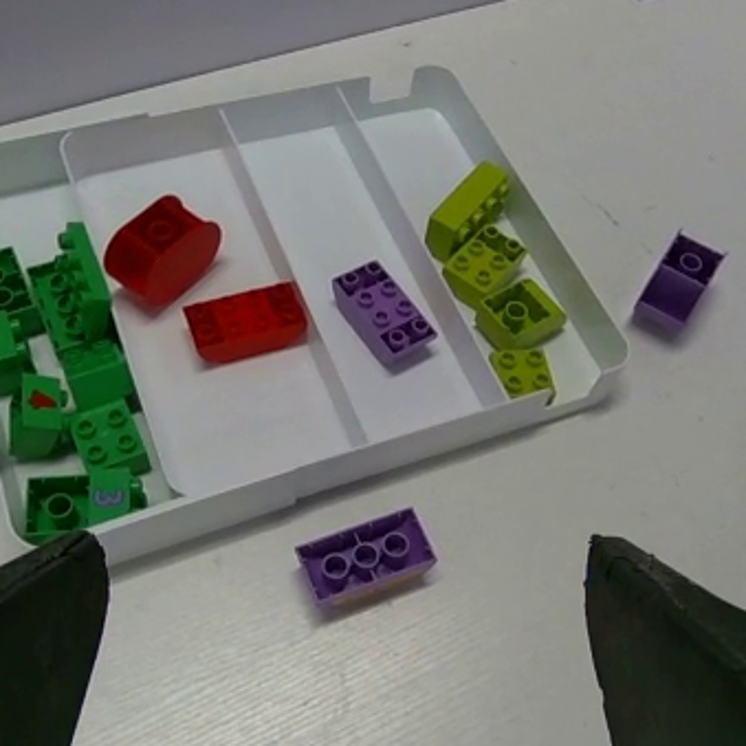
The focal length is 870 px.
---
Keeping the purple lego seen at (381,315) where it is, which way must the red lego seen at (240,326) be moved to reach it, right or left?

Right.

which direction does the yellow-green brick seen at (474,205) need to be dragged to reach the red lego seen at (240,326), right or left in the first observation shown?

Left.

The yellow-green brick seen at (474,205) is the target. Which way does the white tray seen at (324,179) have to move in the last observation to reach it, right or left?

Right.

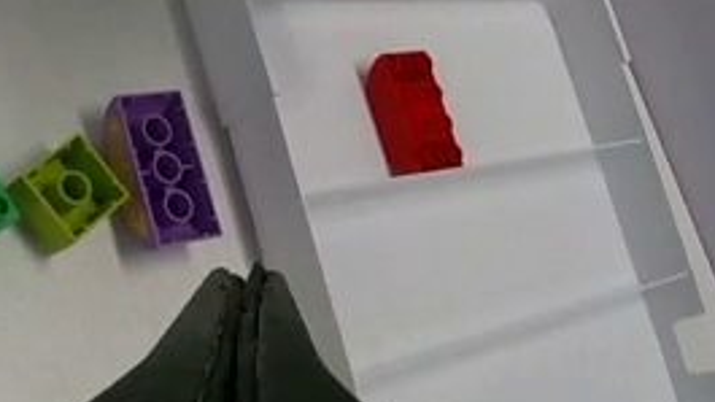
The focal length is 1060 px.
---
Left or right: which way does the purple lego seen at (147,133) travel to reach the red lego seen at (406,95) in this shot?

Right.

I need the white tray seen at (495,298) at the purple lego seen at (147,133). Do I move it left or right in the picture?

Left.

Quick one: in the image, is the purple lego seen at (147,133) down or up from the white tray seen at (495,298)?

Up.

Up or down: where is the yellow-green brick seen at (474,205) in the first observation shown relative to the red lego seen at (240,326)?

Up.

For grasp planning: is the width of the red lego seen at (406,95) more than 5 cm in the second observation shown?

No.

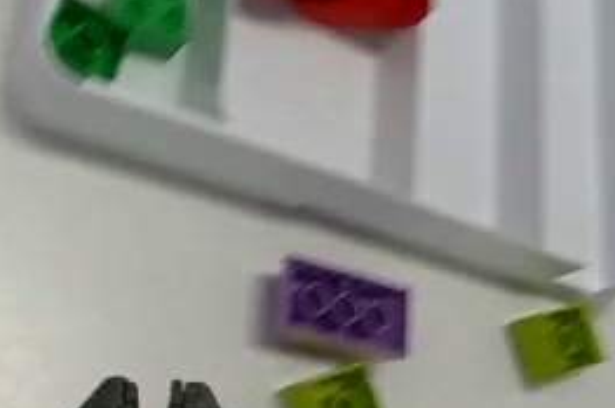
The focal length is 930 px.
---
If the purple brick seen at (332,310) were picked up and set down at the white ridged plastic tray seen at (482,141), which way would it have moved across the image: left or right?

Right.

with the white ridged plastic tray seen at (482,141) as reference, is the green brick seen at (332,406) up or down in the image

Down.

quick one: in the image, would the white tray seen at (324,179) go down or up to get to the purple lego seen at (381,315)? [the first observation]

Down.

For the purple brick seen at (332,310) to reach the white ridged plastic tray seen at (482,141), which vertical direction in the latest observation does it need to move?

Up.

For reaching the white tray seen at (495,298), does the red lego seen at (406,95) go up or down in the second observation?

Down.

